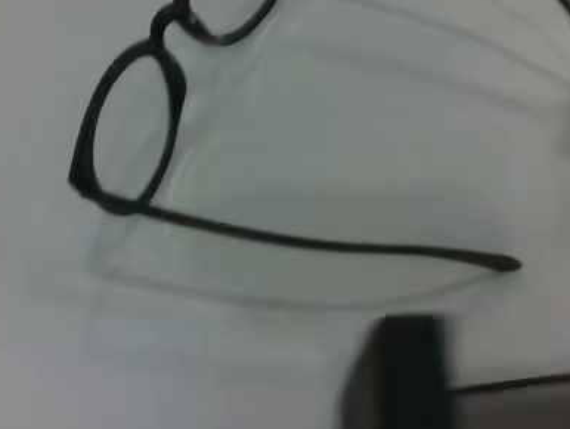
> How far back from the lens is the spot at pixel <397, 49> (cm)?
35.0 centimeters
> Quick check: how far is the spot at pixel <265, 99> from the spot at pixel <482, 83> (cm)?
8.2 centimeters
> Say the depth of the spot at pixel <108, 326>. In cm, please.
32.7 centimeters
